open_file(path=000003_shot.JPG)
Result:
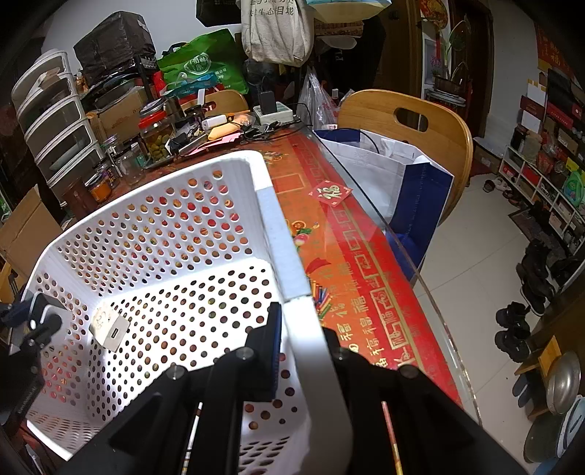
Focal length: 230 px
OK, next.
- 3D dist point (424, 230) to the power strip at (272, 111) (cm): 55
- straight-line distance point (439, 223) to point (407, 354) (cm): 37
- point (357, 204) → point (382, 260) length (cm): 11
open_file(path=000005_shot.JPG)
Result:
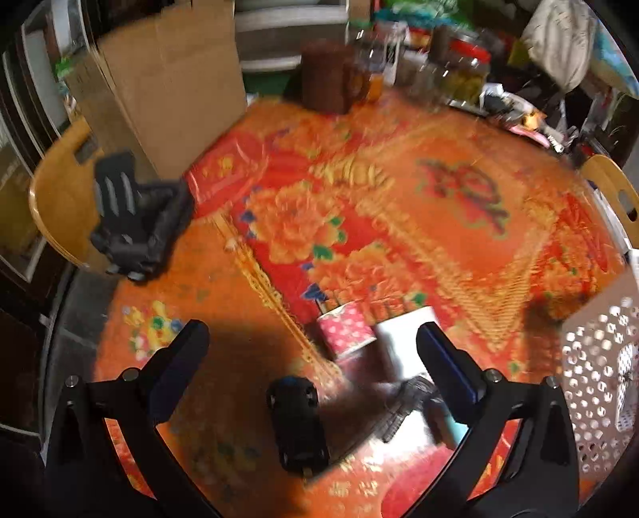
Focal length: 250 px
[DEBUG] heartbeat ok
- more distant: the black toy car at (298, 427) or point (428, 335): black toy car at (298, 427)
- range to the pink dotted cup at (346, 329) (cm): 15
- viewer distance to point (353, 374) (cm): 17
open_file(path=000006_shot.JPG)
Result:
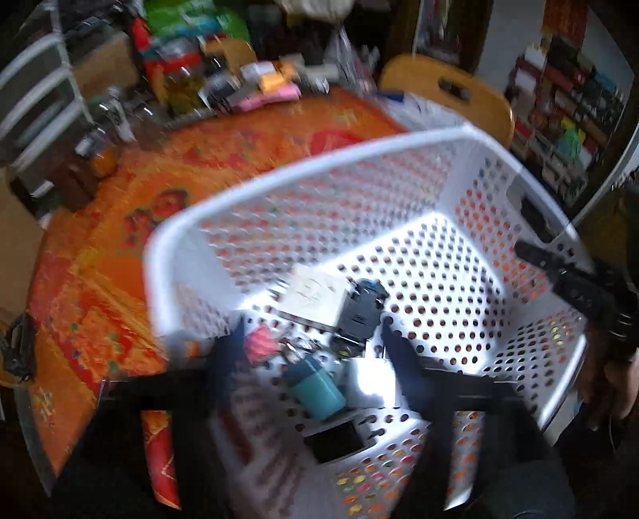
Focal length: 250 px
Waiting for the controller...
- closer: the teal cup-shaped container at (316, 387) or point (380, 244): teal cup-shaped container at (316, 387)
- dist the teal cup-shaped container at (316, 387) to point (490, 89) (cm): 81
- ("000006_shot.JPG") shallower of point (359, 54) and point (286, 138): point (286, 138)
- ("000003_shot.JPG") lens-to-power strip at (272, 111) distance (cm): 60
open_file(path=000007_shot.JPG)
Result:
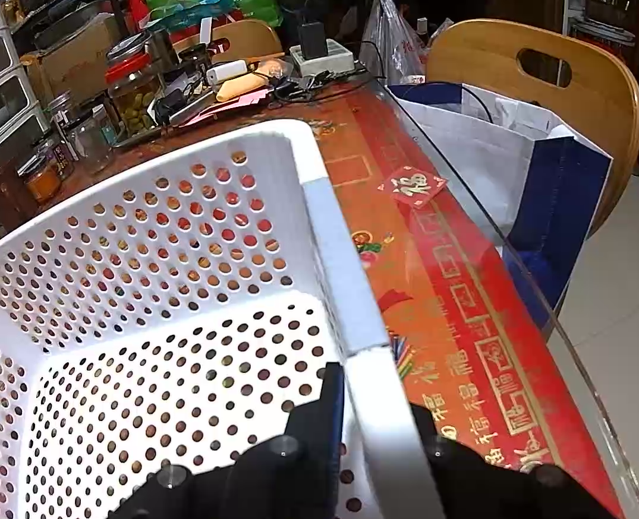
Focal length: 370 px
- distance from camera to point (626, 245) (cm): 114
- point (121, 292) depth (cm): 24
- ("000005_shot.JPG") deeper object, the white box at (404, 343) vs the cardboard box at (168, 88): cardboard box
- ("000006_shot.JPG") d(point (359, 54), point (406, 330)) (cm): 96
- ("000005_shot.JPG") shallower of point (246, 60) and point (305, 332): point (305, 332)
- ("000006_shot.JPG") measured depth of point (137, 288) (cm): 26
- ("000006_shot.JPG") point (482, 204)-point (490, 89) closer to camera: point (482, 204)
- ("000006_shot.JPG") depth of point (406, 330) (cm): 22
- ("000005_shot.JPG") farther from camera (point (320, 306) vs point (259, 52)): point (259, 52)
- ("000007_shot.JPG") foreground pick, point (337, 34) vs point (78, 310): point (78, 310)
